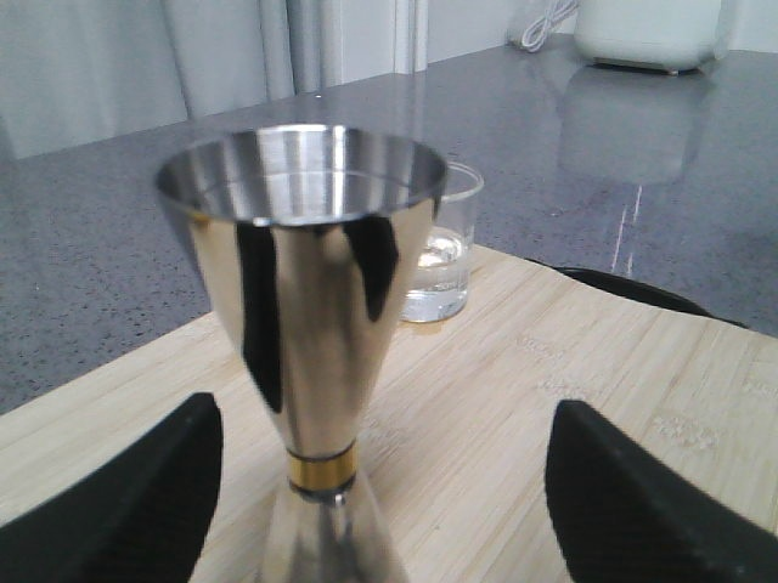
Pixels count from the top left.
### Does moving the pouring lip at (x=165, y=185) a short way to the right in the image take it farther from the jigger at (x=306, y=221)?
no

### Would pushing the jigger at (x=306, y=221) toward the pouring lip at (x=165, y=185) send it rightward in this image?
no

